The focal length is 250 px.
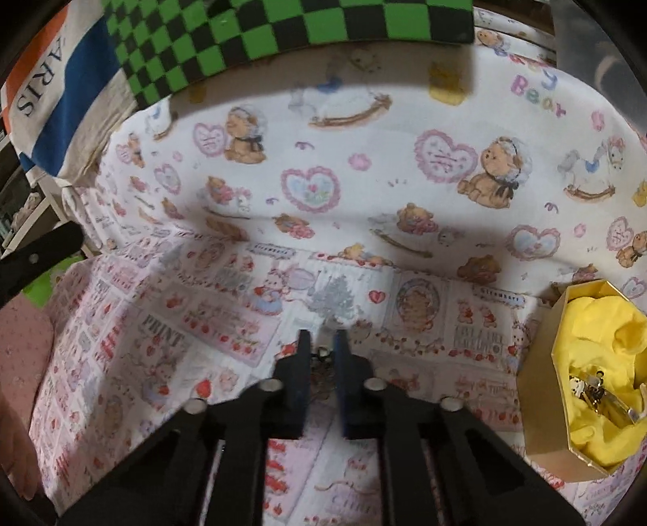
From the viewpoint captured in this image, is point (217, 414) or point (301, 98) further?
point (301, 98)

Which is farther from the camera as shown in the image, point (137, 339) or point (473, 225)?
point (137, 339)

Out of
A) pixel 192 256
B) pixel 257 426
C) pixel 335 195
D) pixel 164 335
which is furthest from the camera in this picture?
pixel 192 256

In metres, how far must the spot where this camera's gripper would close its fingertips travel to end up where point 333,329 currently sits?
0.018

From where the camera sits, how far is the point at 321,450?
0.335 feet

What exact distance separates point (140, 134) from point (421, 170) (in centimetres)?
21.1

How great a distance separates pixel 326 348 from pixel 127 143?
0.799 feet

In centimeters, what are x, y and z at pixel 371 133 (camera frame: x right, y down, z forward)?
(2.2, -6.3, 9.7)

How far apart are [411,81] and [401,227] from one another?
80 mm

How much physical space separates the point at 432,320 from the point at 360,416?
8.8 centimetres

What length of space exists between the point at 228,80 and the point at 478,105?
0.390ft

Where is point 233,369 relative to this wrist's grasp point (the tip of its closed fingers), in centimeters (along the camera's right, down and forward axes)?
(-5.5, 2.2, 0.6)

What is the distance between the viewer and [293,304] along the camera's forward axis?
16.0 cm

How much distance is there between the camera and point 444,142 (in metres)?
0.086

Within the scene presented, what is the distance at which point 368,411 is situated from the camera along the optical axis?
7.3 centimetres

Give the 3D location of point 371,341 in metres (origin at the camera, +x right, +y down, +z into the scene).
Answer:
(0.028, 0.039, 0.137)

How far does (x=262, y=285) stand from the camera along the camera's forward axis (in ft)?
0.568

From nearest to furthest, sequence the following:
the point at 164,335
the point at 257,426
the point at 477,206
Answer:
the point at 257,426, the point at 477,206, the point at 164,335

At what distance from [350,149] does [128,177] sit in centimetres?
23.7

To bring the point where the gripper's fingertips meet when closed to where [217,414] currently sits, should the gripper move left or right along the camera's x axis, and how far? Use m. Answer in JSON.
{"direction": "left", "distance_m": 0.035}

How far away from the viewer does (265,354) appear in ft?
0.461

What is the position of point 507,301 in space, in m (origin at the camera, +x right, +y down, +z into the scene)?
(0.125, 0.019, 0.131)

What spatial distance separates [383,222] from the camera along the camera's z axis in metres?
0.136

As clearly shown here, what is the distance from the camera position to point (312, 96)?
0.091 meters

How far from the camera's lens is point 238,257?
0.195m

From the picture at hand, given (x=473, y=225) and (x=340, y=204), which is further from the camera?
(x=340, y=204)

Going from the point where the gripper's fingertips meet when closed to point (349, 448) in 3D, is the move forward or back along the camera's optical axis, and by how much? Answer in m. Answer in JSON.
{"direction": "back", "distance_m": 0.029}
